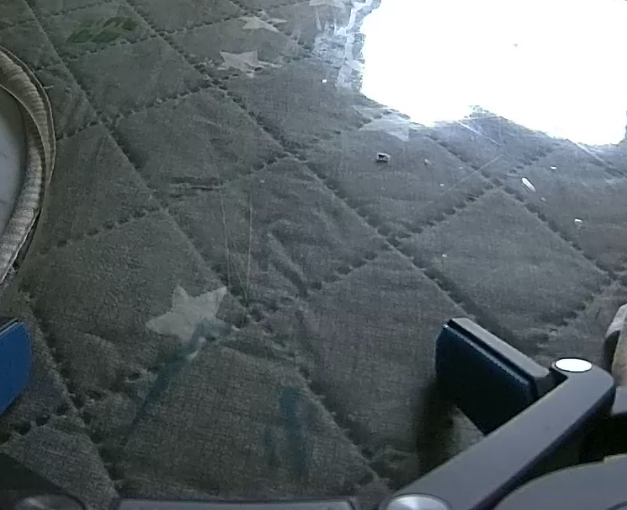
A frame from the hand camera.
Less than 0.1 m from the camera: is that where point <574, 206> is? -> No.
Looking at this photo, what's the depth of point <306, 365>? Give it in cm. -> Approximately 16.2 cm.
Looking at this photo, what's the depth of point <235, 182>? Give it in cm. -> Approximately 21.1 cm.
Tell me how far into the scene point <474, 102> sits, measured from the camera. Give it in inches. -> Approximately 10.4 in.
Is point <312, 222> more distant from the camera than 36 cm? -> No.
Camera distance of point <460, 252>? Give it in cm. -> Approximately 19.6 cm.
